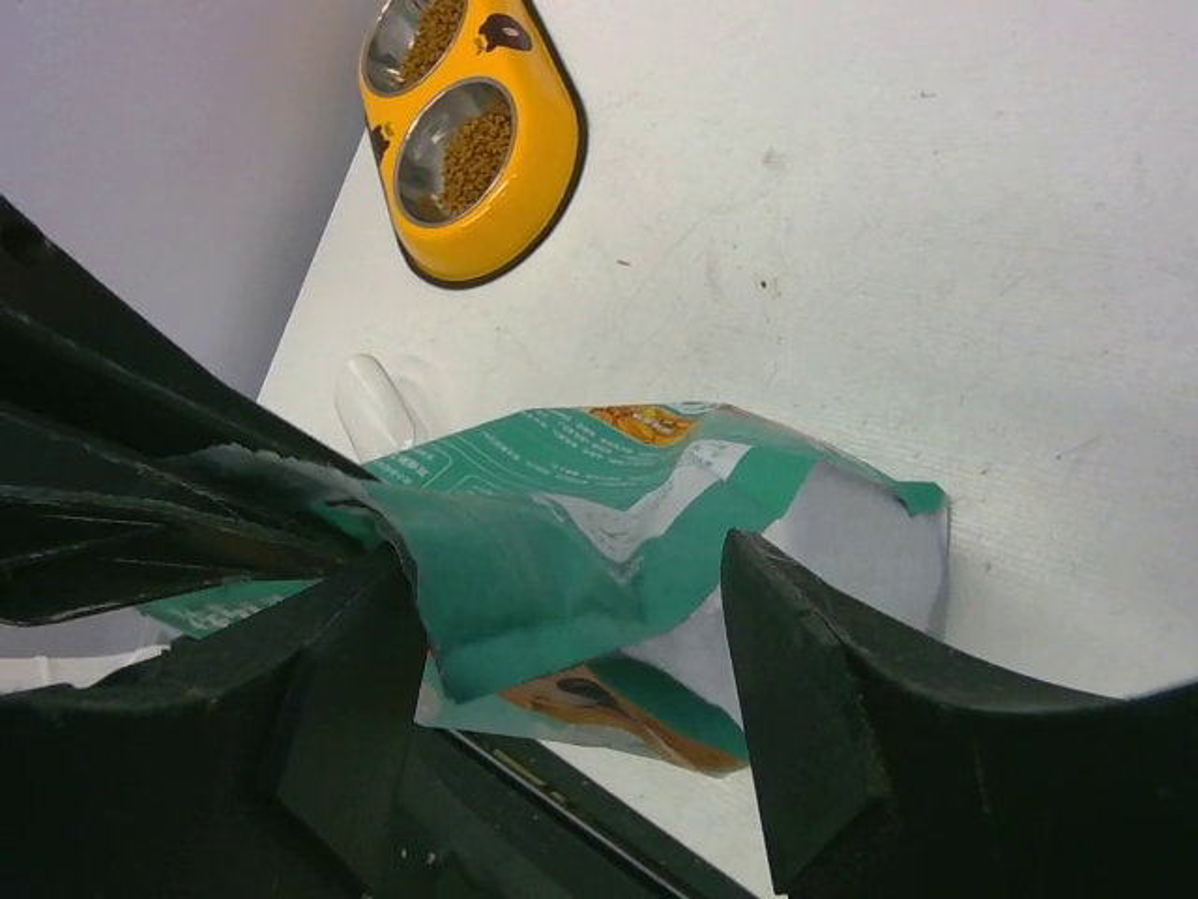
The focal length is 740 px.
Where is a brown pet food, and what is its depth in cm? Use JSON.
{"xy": [476, 150], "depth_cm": 65.2}
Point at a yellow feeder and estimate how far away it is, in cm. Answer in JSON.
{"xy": [500, 57], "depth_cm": 62.9}
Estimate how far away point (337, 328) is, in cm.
73.8
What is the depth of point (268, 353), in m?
0.828
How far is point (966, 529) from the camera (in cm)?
40.3
